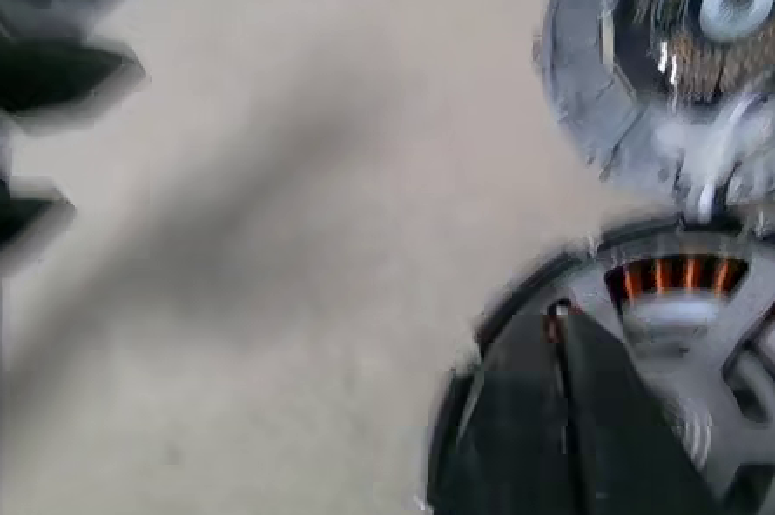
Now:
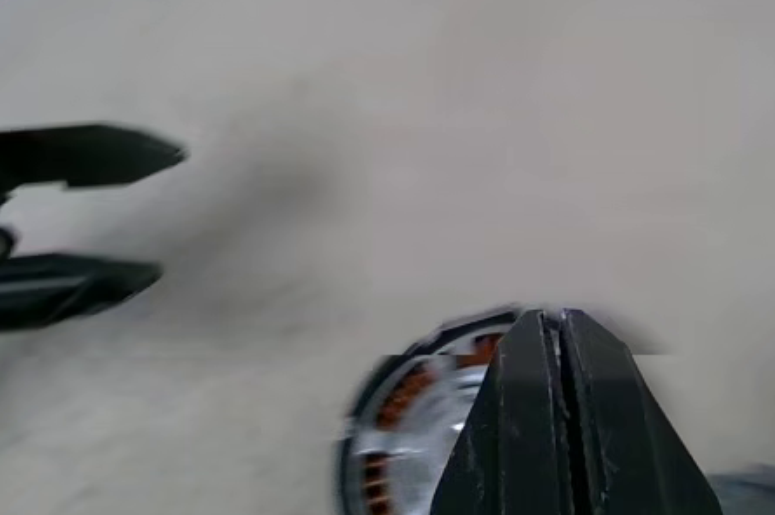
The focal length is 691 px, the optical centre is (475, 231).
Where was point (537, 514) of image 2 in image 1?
on the gripper
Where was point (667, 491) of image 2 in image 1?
on the gripper
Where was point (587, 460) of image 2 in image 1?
on the gripper
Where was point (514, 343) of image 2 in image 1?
on the gripper
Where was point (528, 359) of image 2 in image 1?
on the gripper
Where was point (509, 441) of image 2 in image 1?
on the gripper
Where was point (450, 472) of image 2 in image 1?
on the gripper
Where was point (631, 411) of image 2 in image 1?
on the gripper
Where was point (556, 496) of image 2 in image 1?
on the gripper
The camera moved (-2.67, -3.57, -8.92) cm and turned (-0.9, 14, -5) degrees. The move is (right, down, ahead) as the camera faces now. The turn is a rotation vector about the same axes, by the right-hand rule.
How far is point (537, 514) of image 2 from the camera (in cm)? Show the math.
In image 1: it moves with the camera, so can't triangulate
Depth by eye ~ 6.4 cm
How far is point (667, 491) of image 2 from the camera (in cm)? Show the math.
In image 1: it moves with the camera, so can't triangulate
Depth by eye ~ 6.6 cm
